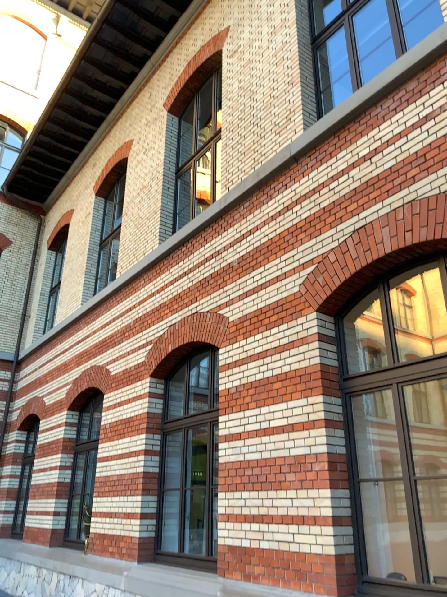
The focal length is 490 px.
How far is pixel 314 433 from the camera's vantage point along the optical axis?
436 centimetres

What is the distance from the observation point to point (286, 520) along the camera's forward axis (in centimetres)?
433

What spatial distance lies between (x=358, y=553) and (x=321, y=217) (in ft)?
9.80

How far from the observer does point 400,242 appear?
4.14m

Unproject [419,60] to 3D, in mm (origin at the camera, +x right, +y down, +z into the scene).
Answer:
(1729, -2033, 4344)

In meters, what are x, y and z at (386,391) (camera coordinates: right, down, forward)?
(1.39, 0.84, 4.18)

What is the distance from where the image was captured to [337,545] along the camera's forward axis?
13.1 ft

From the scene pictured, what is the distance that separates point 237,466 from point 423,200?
306 centimetres

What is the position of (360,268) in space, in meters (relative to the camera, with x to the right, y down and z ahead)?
(1.23, -0.21, 4.38)

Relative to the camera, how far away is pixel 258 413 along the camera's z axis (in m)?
4.88

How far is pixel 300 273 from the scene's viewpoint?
16.2 ft

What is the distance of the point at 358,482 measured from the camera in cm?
412

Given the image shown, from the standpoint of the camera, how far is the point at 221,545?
16.1ft

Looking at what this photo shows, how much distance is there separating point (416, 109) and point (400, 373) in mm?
2274

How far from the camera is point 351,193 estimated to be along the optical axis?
15.4 feet

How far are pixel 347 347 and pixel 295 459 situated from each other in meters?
1.12
